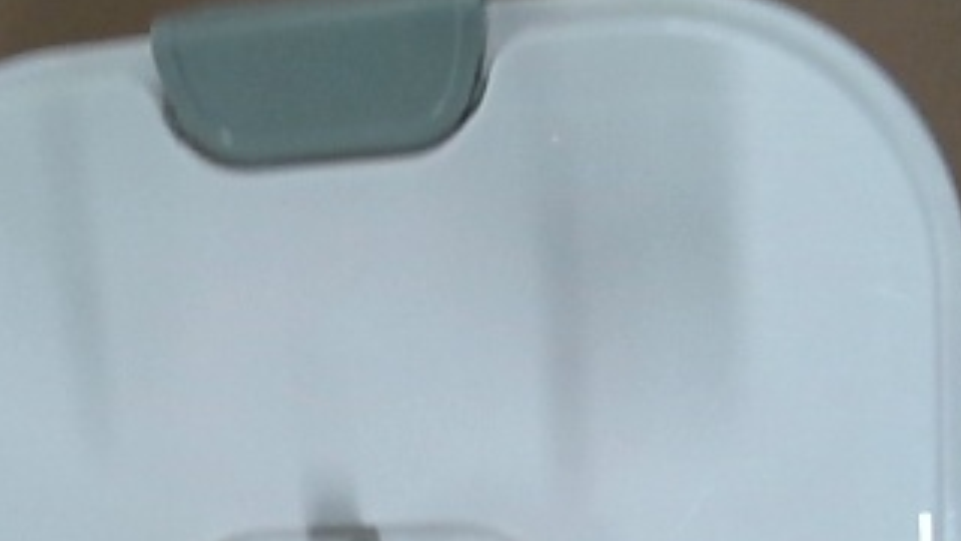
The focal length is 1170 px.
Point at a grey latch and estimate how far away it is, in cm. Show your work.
Position in the image: (340, 73)
Edges: (165, 97), (480, 55)
Size in pixels = sqrt((480 - 165)^2 + (97 - 55)^2) = 318 px
True size ≈ 6.1 cm
Depth = focal length * true size / size in pixels = 1170 * 6.1 / 318 = 22.4 cm
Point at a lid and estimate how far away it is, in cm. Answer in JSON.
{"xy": [373, 524], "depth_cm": 24.2}
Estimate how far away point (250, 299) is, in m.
0.23
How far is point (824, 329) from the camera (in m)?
0.21
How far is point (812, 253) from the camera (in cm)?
21.1
